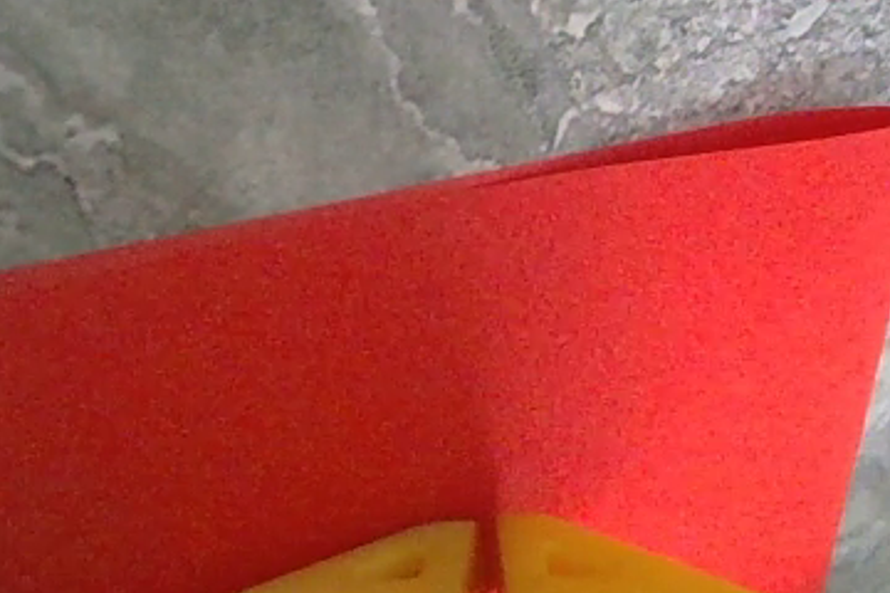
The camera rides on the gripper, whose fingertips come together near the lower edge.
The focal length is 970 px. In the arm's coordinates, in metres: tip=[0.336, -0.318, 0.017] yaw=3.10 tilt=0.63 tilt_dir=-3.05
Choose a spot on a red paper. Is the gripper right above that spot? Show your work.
Red paper: at (624, 342)
Going straight down, the gripper lands at: (472, 563)
Offset right in the picture ≈ 0.016 m
Offset up in the picture ≈ 0.021 m
Picture right, in the arm's axes = (cos(yaw), sin(yaw)) = (cos(3.10), sin(3.10)) = (-0.999, 0.042)
Picture up, in the arm's axes = (-sin(yaw), cos(yaw)) = (-0.042, -0.999)
Move = offset right · picture right + offset up · picture up = 0.016 · (-0.999, 0.042) + 0.021 · (-0.042, -0.999) = (-0.017, -0.020) m
Target = tip + move = (0.336, -0.318) + (-0.017, -0.020) = (0.319, -0.338) m
Length of the move = √((-0.017)² + (-0.020)²) = 0.026 m
Lined up (within 0.02 m)? 0.026 ≥ 0.02, so no
